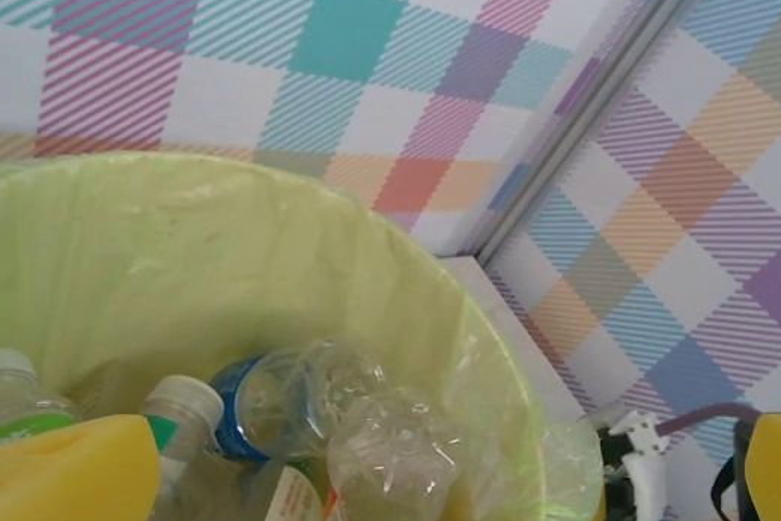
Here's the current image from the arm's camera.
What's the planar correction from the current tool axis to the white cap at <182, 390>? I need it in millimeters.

143 mm to the left and 147 mm down

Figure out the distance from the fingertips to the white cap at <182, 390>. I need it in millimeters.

~271 mm

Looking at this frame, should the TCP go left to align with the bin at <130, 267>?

yes

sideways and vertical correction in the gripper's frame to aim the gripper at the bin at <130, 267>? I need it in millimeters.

172 mm to the left and 89 mm down

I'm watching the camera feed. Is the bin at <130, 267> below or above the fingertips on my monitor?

above

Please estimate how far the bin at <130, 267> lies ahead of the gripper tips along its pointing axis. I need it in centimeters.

~20.8 cm

